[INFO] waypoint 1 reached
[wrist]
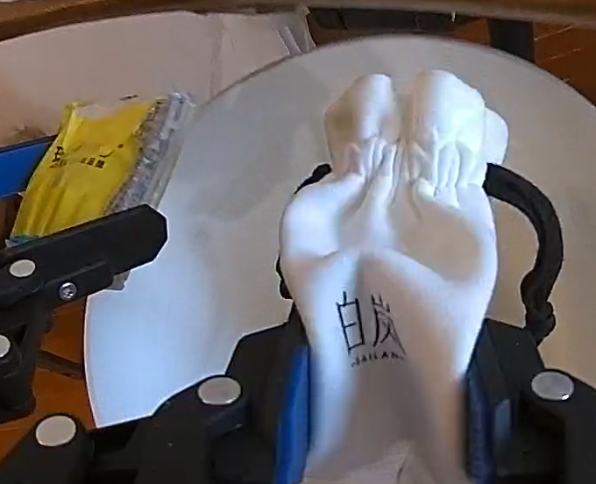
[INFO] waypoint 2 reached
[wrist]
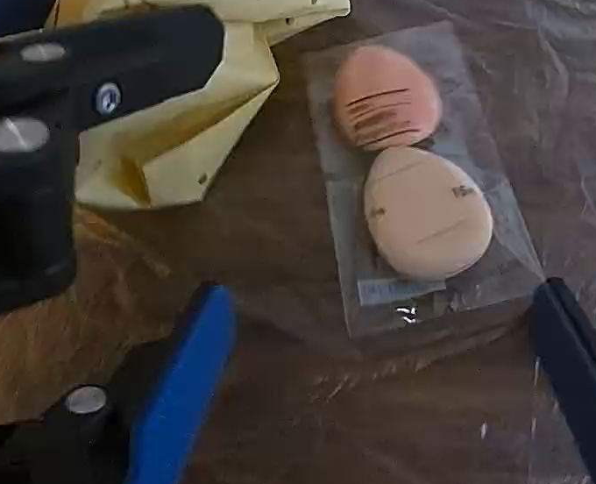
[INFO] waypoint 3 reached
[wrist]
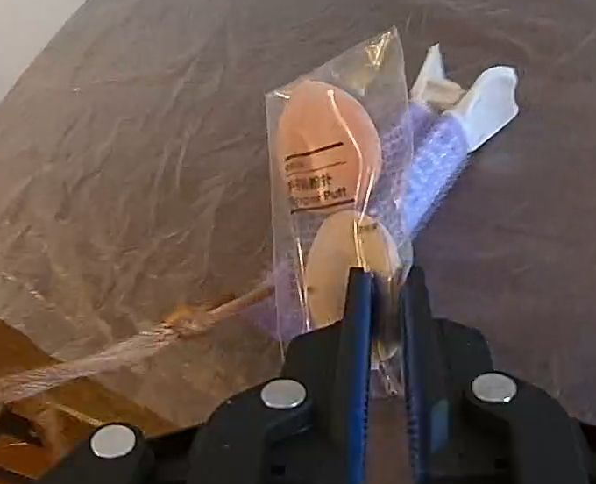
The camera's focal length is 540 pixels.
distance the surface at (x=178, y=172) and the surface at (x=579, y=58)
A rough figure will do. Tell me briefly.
Straight line: 171mm.

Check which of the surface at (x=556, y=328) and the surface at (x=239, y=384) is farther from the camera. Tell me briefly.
The surface at (x=239, y=384) is further away.

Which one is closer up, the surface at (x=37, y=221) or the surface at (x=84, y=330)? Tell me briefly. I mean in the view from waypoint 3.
It's the surface at (x=84, y=330).

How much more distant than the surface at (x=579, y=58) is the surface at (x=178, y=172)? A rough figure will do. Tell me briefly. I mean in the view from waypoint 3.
I'd say 47mm.

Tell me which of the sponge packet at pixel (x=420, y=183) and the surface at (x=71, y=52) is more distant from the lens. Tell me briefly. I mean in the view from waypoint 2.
The sponge packet at pixel (x=420, y=183) lies farther out.

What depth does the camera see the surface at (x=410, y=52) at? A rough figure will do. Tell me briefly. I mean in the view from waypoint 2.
I'd say 161mm.

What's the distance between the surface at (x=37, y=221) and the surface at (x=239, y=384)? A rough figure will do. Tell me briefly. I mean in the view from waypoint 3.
Roughly 146mm.

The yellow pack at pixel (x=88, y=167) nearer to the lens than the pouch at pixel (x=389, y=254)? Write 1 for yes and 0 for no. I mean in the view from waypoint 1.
0

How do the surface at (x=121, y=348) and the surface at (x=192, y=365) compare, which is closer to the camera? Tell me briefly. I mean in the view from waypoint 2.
Looks like the surface at (x=192, y=365).

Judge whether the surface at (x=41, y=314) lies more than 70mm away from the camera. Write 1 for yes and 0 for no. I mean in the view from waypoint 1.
1

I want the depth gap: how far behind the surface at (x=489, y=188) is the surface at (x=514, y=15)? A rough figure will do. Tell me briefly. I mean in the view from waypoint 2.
24mm, approximately.

